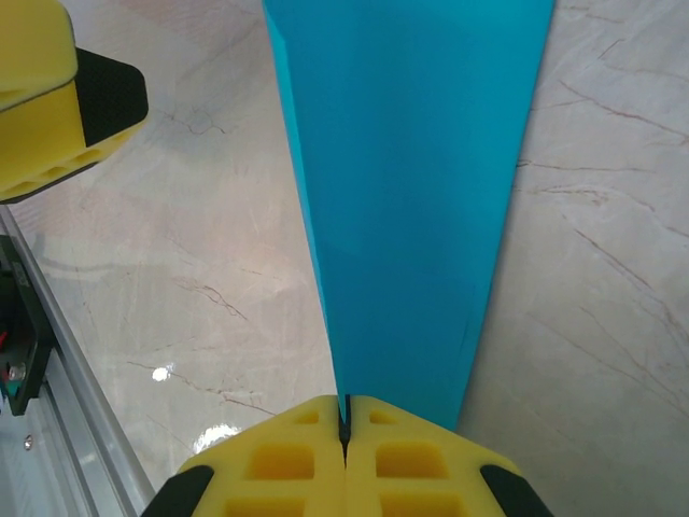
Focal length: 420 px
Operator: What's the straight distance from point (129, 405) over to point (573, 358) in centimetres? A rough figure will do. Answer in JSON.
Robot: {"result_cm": 20}
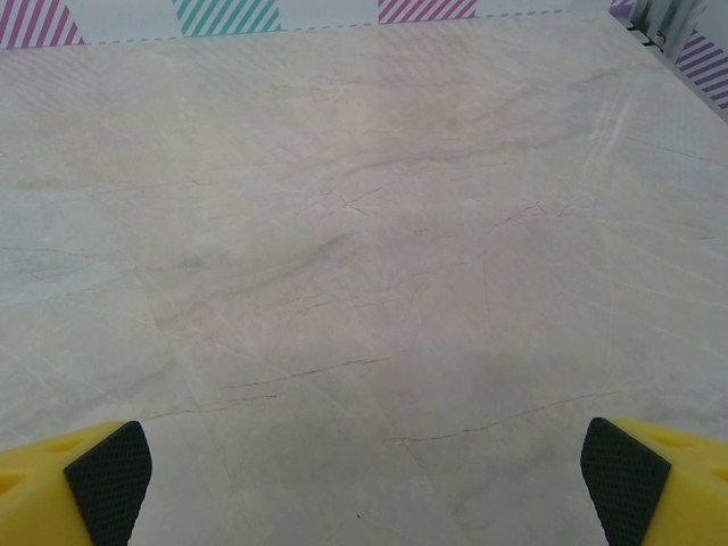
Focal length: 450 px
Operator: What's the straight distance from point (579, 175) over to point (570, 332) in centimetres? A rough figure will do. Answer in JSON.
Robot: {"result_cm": 11}
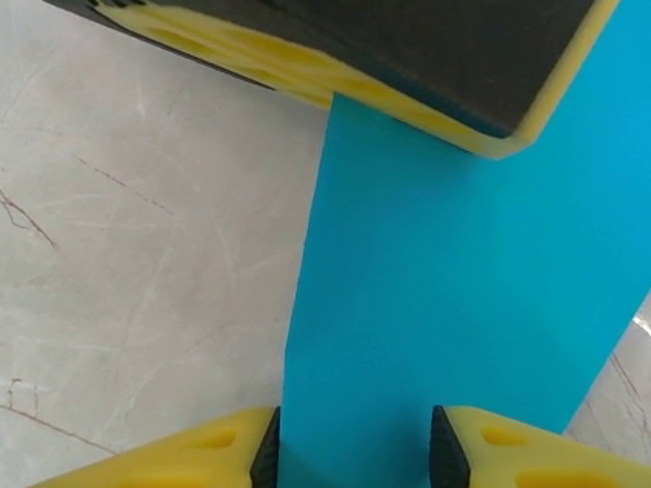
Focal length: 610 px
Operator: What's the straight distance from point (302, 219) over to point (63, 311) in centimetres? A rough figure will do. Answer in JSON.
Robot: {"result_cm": 5}
